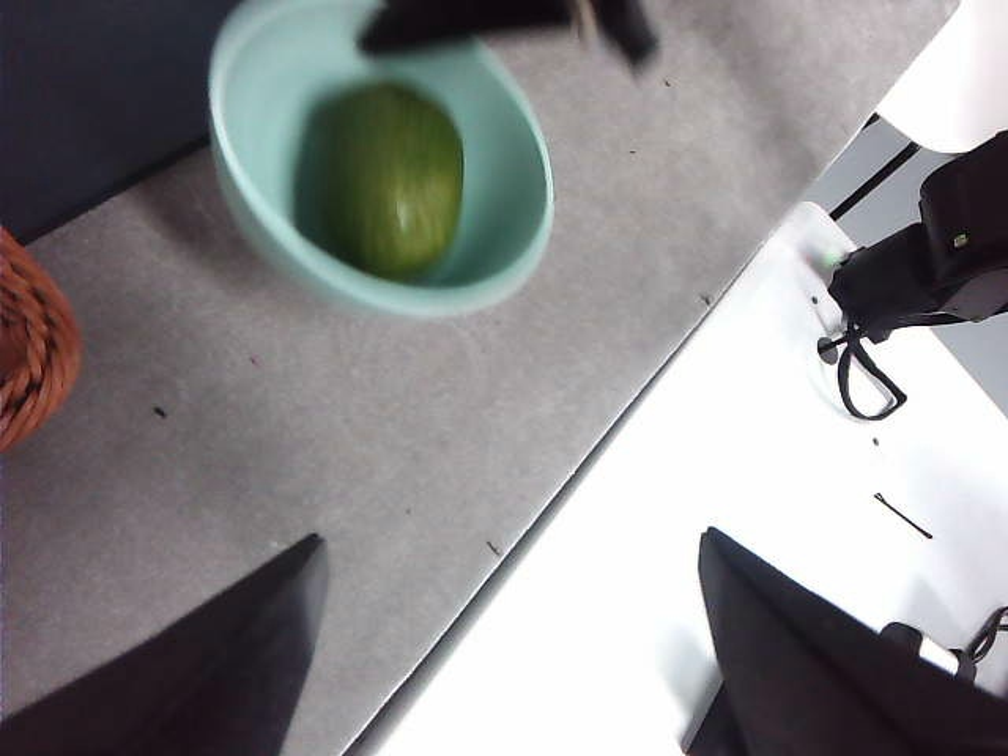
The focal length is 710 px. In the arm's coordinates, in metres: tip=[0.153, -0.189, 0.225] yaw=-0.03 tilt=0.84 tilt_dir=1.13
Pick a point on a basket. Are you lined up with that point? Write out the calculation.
Basket: pixel (29, 337)
Where the gripper would land, going straight down: (318, 626)
Gap right in the picture ≈ -0.111 m
Gap up in the picture ≈ 0.083 m
Picture right, in the arm's axes = (cos(yaw), sin(yaw)) = (cos(-0.03), sin(-0.03)) = (1.000, -0.030)
Picture up, in the arm's axes = (-sin(yaw), cos(yaw)) = (0.030, 1.000)
Move = gap right × picture right + gap up × picture up = -0.111 × (1.000, -0.030) + 0.083 × (0.030, 1.000) = (-0.109, 0.086) m
Target = tip + move = (0.153, -0.189) + (-0.109, 0.086) = (0.044, -0.103) m
Distance to move = √((-0.109)² + 0.086²) = 0.139 m
Lined up (within 0.02 m)? 0.139 ≥ 0.02, so no
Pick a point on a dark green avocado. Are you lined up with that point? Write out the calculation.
Dark green avocado: pixel (386, 180)
Where the gripper would land, going straight down: (318, 626)
Gap right in the picture ≈ -0.006 m (measured in the arm's xy plane; from this camera angle, the point appears right of the landing spot)
Gap up in the picture ≈ 0.155 m
Picture right, in the arm's axes = (cos(yaw), sin(yaw)) = (cos(-0.03), sin(-0.03)) = (1.000, -0.030)
Picture up, in the arm's axes = (-sin(yaw), cos(yaw)) = (0.030, 1.000)
Move = gap right × picture right + gap up × picture up = -0.006 × (1.000, -0.030) + 0.155 × (0.030, 1.000) = (-0.001, 0.155) m
Target = tip + move = (0.153, -0.189) + (-0.001, 0.155) = (0.152, -0.034) m
Distance to move = √((-0.001)² + 0.155²) = 0.155 m
Lined up (within 0.02 m)? 0.155 ≥ 0.02, so no
